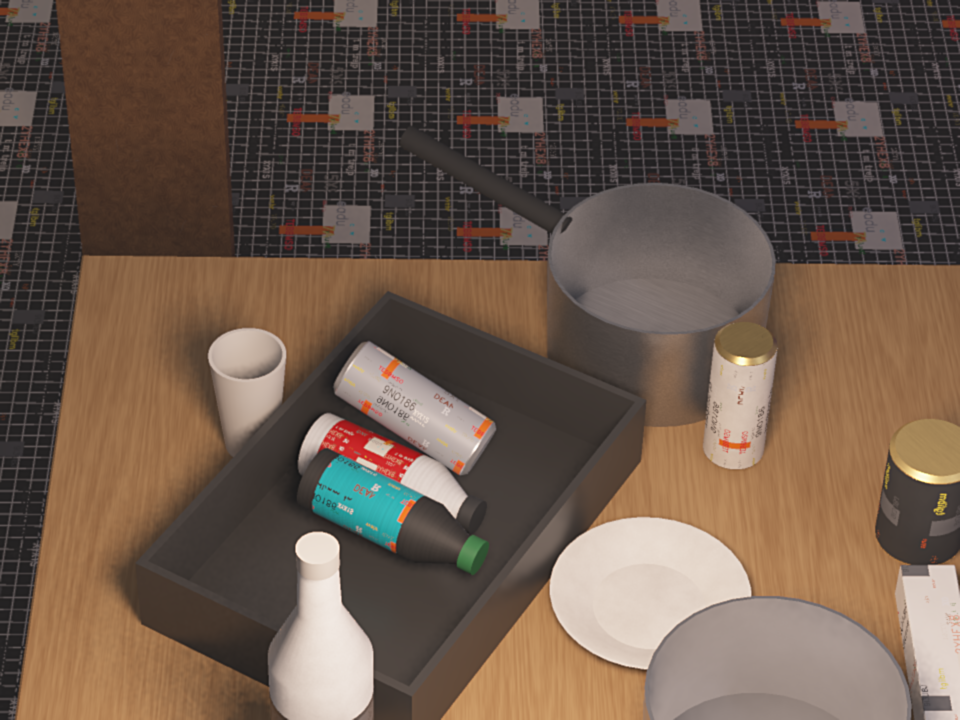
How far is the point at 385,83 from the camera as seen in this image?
13.377 ft

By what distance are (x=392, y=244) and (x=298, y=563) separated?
6.304 feet

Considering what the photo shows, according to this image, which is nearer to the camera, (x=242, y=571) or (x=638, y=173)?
(x=242, y=571)

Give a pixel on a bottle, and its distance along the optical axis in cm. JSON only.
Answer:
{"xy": [387, 512], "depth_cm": 225.6}

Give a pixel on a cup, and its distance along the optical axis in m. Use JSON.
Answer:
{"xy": [246, 382], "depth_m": 2.318}

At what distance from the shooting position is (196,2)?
11.158 ft

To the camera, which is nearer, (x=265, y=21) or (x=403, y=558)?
(x=403, y=558)

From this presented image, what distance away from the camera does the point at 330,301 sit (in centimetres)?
254.8

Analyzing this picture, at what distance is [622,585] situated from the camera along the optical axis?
90.51 inches

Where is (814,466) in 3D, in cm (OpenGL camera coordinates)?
(29.1, -9.3, -240.9)

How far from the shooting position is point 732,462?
239.2 cm

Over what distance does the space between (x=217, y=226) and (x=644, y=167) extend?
0.660 meters

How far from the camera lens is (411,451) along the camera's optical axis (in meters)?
2.331

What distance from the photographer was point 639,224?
2529 millimetres

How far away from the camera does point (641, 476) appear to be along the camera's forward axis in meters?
2.395

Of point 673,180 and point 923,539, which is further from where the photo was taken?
point 673,180

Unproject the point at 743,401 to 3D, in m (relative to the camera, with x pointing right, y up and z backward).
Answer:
(0.223, -0.035, -2.340)

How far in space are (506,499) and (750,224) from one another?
13.42 inches

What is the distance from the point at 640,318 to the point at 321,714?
26.44 inches
